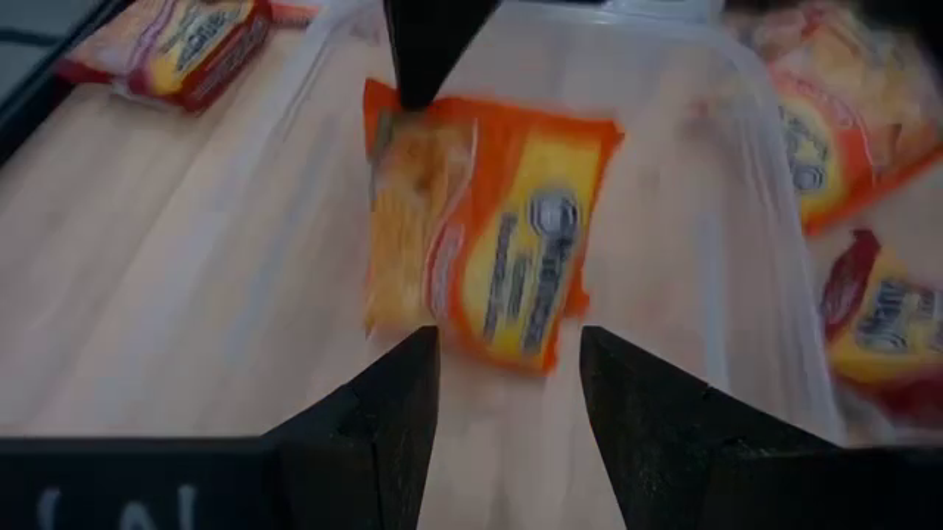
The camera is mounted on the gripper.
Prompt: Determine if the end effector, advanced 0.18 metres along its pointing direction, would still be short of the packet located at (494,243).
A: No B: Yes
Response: A

